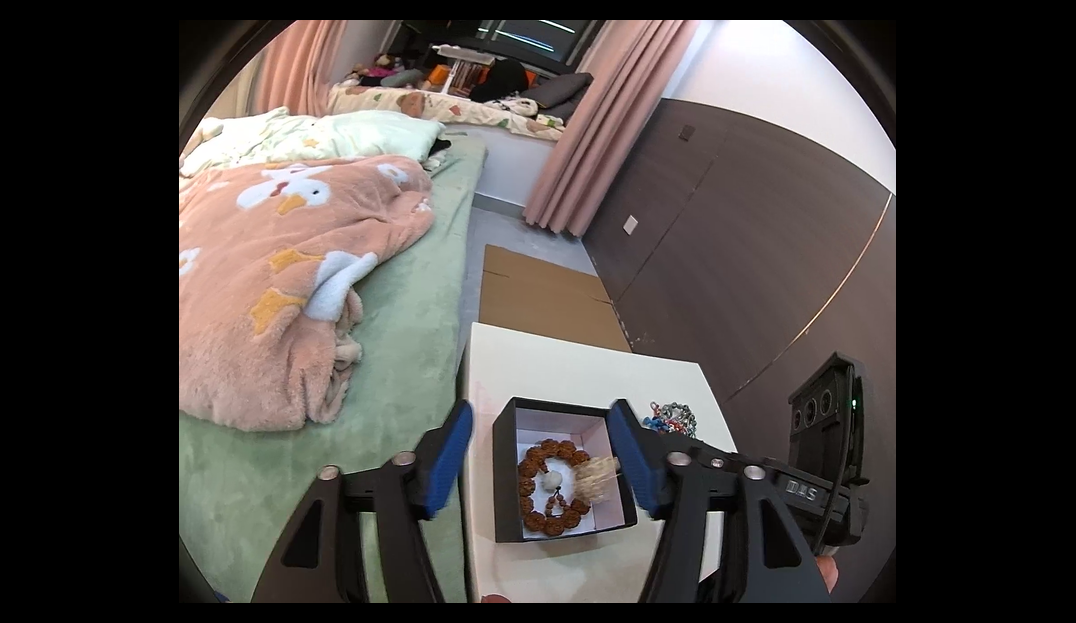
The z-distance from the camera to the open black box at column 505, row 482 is 18.7 cm.
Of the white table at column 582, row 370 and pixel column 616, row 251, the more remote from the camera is pixel column 616, row 251.
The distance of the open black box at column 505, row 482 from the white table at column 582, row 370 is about 19.9 cm.
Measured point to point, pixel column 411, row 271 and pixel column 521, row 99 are 168.1 cm apart.
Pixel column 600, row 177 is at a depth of 141.8 cm.
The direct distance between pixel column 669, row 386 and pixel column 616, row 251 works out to 117.2 cm.
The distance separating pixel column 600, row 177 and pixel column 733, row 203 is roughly 87.4 cm.
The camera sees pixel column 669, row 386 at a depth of 41.0 cm.
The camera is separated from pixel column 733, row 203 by 74.7 cm.
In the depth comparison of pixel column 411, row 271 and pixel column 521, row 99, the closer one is pixel column 411, row 271.
